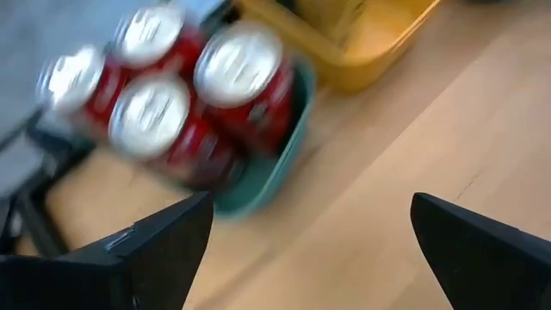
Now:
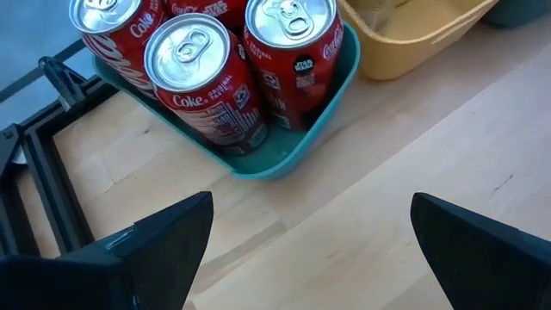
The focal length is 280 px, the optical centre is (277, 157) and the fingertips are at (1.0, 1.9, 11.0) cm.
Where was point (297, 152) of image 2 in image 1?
[272, 180]
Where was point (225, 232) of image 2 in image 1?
[219, 269]
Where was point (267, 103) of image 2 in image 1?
[238, 140]
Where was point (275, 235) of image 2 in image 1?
[267, 263]
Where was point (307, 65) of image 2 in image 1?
[261, 110]
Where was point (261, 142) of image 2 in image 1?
[241, 175]
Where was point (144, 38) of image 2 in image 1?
[107, 111]
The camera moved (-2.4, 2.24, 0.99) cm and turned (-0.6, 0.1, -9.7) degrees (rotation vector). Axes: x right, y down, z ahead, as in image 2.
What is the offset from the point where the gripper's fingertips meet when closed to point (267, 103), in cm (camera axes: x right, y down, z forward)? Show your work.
Same point in image 1: (238, 140)
Lens distortion: small
With the camera's turn undone = (238, 140) rotated by (0.6, -0.1, 9.7) degrees = (241, 131)
Shift in y = 131 - 103 = 28 px
Pixels from centre = 131 - 157 = -26 px
Depth = (focal length * move down - pixels from centre * move ahead) / shift = (280 * 2.24 - (-26) * 0.99) / 28 = (627.2 - (-25.74)) / 28 = 652.94 / 28 = 23.3 cm
Right of the camera = (x - centre x) * depth / focal length = (267 - 277) * 23.3 / 280 = -0.8 cm
Down from the camera = (y - centre y) * depth / focal length = (103 - 157) * 23.3 / 280 = -4.5 cm
From the fingertips = (right, down, depth) - fingertips = (-0.8, -4.5, 23.3) - (1.0, 1.9, 11.0) = (-1.8, -6.4, 12.3) cm
Would the fingertips close on that exact spot? no
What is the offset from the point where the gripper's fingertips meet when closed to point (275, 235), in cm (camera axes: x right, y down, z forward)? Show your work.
Same point in image 1: (267, 263)
Lens distortion: small
With the camera's turn undone = (267, 263) rotated by (0.6, -0.1, 9.7) degrees = (249, 256)
Shift in x = 249 - 275 = -26 px
Pixels from centre = 249 - 277 = -28 px
Depth = (focal length * move right - pixels from centre * move ahead) / shift = (280 * (-2.4) - (-28) * 0.99) / (-26) = (-672 - (-27.72)) / (-26) = -644.28 / (-26) = 24.8 cm
Right of the camera = (x - centre x) * depth / focal length = (275 - 277) * 24.8 / 280 = -0.2 cm
Down from the camera = (y - centre y) * depth / focal length = (235 - 157) * 24.8 / 280 = 6.9 cm
From the fingertips = (right, down, depth) - fingertips = (-0.2, 6.9, 24.8) - (1.0, 1.9, 11.0) = (-1.2, 5.0, 13.8) cm
Would the fingertips close on that exact spot? no
